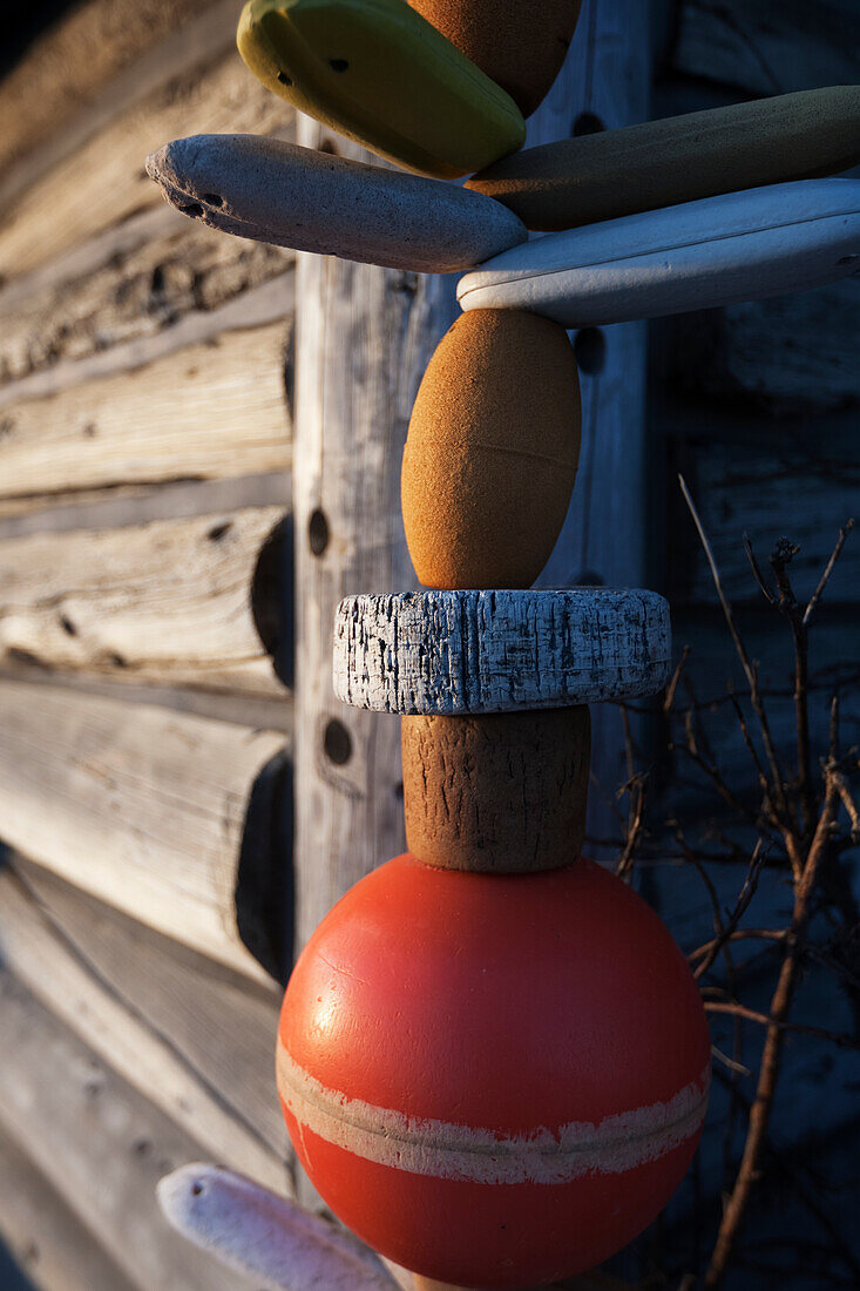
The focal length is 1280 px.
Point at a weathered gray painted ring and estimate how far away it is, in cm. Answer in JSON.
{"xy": [500, 649], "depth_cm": 56.2}
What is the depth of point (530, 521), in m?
0.59
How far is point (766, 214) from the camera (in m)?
0.54
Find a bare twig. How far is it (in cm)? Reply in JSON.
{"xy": [743, 658], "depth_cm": 70.1}
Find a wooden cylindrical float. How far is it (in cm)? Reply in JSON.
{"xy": [496, 789], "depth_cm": 60.0}
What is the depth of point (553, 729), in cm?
60.0
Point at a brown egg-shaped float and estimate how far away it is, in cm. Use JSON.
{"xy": [492, 452], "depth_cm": 57.7}
